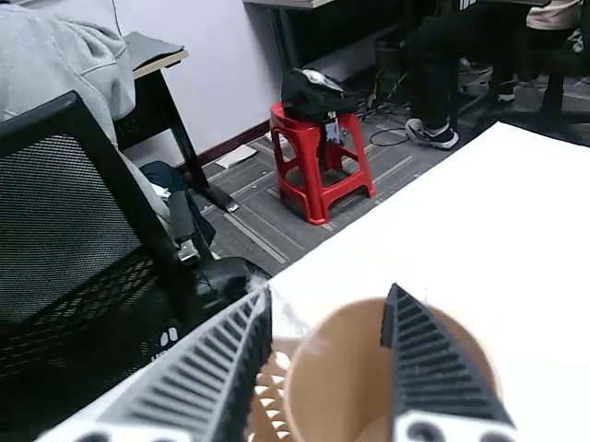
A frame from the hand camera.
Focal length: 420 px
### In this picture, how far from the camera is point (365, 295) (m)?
0.379 metres or so.

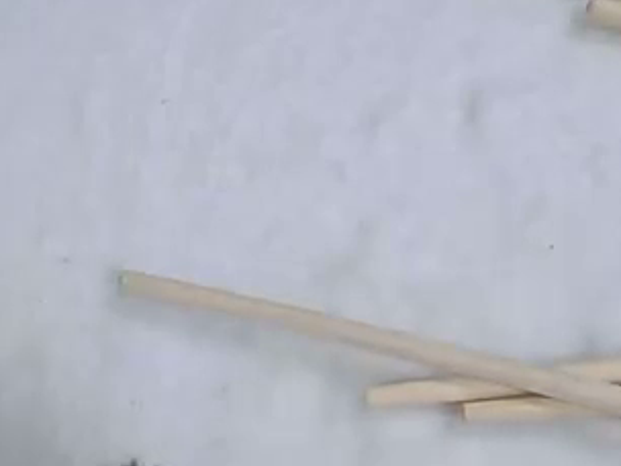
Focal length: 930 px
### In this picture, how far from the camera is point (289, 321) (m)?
0.182 metres or so.

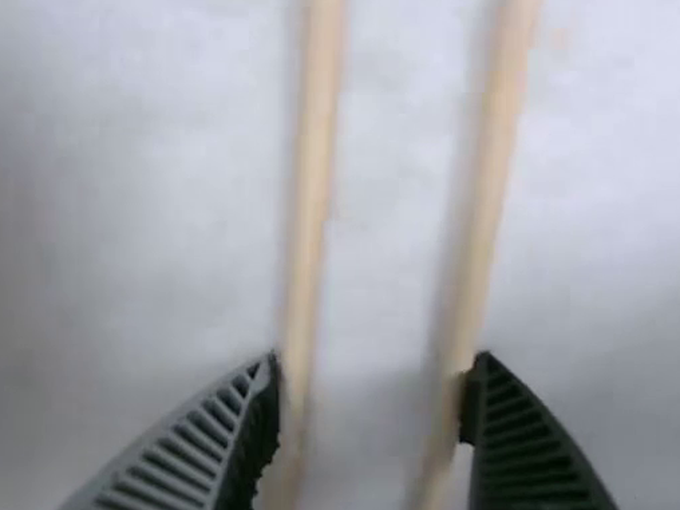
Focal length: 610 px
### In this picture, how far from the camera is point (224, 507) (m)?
0.094 metres or so.

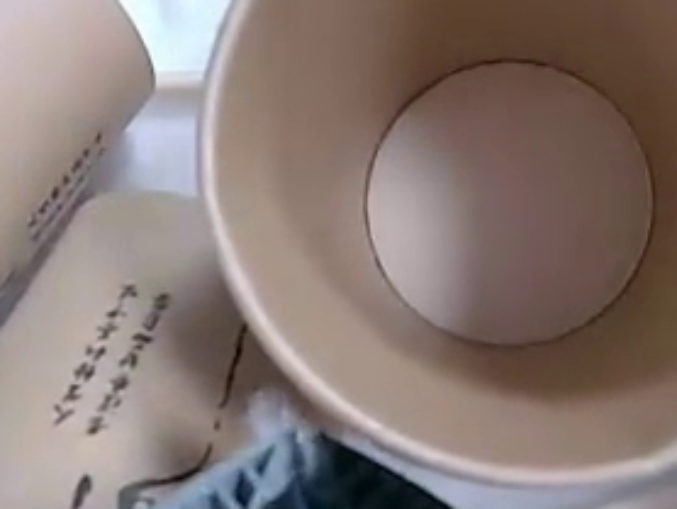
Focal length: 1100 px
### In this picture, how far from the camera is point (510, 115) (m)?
0.200 metres or so.

